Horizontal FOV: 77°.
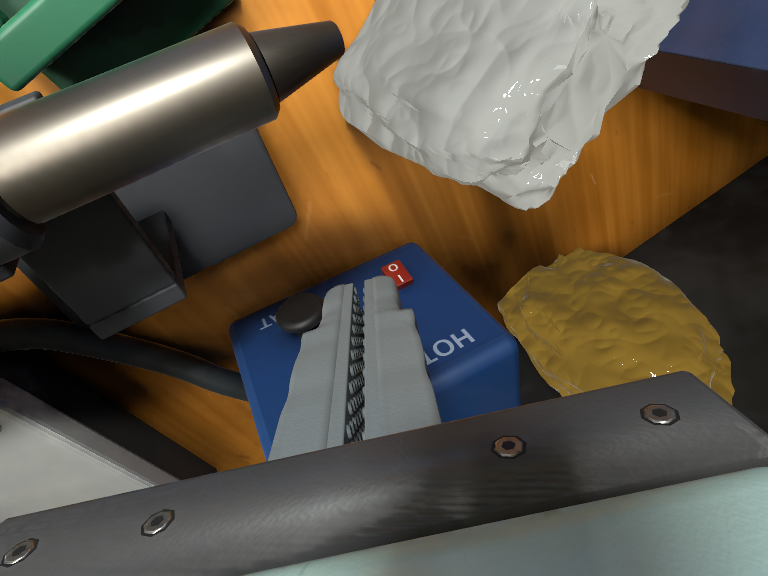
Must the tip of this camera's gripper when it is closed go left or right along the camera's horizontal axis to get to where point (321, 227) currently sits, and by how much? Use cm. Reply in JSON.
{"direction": "left", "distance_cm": 2.5}

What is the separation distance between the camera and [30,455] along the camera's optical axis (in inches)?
7.71

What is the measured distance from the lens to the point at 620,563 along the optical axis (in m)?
0.05

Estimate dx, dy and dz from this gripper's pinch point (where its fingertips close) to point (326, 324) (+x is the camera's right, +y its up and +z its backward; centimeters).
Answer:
(-1.1, -0.3, 3.8)

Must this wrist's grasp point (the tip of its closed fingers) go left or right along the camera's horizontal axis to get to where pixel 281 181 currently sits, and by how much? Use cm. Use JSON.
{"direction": "left", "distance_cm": 4.0}

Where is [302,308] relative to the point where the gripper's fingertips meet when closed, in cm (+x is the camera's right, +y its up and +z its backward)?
(-3.1, -0.1, -3.9)

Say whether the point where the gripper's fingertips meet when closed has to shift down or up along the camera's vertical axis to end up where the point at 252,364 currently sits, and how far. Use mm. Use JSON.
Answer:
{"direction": "down", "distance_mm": 27}

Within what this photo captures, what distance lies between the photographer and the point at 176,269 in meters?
0.17

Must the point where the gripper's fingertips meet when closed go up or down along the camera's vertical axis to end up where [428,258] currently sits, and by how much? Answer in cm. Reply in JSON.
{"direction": "up", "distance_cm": 2.4}

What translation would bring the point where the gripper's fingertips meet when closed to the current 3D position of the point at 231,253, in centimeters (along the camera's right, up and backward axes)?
(-6.5, 2.4, -4.1)

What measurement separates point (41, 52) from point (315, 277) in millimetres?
156

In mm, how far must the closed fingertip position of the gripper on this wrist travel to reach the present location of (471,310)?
59

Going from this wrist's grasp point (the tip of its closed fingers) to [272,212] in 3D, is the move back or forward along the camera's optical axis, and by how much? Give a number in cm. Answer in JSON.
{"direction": "forward", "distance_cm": 3.9}

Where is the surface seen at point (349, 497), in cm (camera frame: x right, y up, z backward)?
(-0.5, -2.8, -6.4)

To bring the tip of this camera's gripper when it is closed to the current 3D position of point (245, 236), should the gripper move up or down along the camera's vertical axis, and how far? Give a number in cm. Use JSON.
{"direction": "up", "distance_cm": 3.2}

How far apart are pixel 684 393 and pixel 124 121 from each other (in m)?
0.11

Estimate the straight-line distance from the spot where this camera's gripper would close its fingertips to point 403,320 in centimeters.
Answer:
4.9

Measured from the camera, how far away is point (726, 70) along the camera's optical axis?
0.607 feet

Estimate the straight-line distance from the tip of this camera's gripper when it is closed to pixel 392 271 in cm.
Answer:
6.4

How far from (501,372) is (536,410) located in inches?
5.49
